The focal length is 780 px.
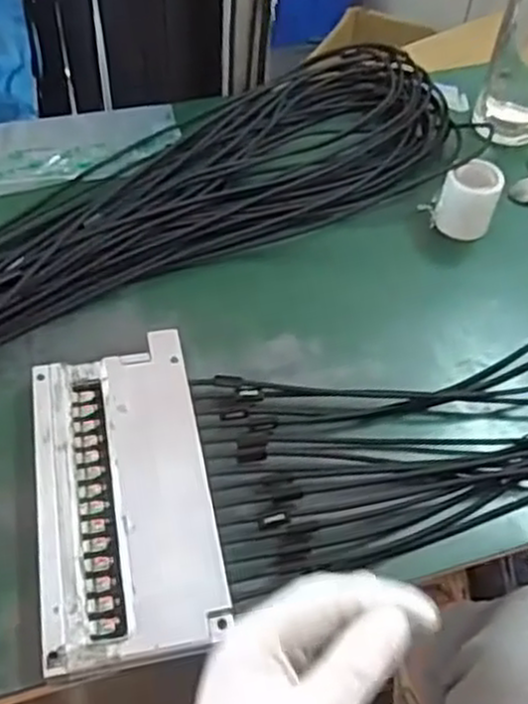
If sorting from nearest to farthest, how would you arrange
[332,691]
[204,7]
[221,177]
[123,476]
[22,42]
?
[332,691] → [123,476] → [221,177] → [204,7] → [22,42]

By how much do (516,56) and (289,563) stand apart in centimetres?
49.6

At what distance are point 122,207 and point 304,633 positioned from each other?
0.378 metres

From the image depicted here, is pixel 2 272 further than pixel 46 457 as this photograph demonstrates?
Yes

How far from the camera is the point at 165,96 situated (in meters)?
0.799

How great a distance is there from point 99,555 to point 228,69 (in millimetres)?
493

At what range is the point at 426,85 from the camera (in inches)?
28.82

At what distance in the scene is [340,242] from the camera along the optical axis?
24.87 inches

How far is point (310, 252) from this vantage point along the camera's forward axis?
625 millimetres

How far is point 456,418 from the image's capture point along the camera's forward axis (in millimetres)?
535

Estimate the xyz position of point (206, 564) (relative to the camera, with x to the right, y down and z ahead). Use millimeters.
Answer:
(-32, 119, 435)

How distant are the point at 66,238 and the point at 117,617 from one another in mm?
278

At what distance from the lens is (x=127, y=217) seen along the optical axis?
59.8cm

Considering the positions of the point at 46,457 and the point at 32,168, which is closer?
the point at 46,457

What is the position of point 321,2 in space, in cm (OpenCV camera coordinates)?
(16.5, -101.0, 223.5)

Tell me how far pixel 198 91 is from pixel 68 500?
0.467 m

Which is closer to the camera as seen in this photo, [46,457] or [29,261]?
[46,457]

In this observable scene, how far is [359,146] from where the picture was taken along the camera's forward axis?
683mm

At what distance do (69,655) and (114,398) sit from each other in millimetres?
163

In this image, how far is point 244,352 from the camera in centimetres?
55.1

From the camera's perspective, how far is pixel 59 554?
436mm

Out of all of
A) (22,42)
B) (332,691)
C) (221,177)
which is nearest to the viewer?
(332,691)

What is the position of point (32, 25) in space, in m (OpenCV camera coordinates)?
(-0.280, -0.395, 0.936)
